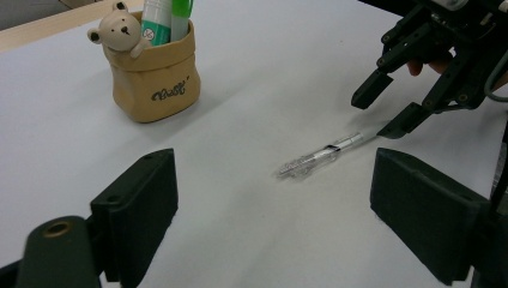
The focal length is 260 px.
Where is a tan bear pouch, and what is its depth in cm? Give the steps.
Position in the image: (156, 78)
Edge pixels: (113, 88), (195, 64)
Size in pixels = sqrt((195 - 113)**2 + (88 - 64)**2) = 85 px
Real size ~ 7.6 cm
Depth = focal length * real size / size in pixels = 260 * 7.6 / 85 = 23.2 cm
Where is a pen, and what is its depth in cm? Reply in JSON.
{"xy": [298, 168], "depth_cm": 23.1}
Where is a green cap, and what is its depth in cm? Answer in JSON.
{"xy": [183, 13], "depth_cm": 20.9}
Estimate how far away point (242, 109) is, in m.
0.28
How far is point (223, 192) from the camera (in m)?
0.21
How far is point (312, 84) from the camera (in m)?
0.31
